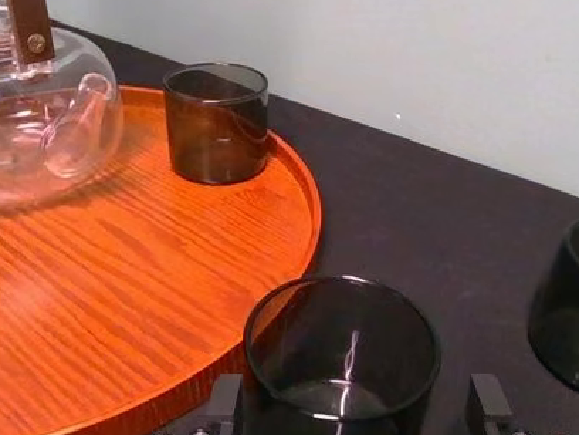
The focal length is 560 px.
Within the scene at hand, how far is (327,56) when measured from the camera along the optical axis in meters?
0.484

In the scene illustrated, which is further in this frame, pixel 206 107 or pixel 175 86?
pixel 175 86

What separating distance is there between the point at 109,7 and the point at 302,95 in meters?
0.264

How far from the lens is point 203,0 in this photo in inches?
21.39

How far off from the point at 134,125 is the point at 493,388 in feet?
1.164

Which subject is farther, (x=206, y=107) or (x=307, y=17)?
(x=307, y=17)

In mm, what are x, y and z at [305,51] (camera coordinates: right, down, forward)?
(15, -146, 496)

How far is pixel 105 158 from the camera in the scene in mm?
348

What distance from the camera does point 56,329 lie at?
261mm

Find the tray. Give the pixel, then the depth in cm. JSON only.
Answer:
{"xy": [50, 302], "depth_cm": 27.7}

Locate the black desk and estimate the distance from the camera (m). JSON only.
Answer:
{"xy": [477, 206], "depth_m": 0.370}

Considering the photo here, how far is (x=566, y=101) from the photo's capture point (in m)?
0.380

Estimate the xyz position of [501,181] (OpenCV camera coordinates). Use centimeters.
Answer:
(15.7, -2.7, 40.3)

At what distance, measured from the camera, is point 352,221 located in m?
0.351

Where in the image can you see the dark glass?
(339,350)

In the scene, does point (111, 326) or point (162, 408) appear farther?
point (111, 326)

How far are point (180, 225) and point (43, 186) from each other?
0.255 ft

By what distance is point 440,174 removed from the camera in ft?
1.336

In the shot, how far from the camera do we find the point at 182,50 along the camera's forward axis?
0.590 metres

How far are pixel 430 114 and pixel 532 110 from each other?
0.082m
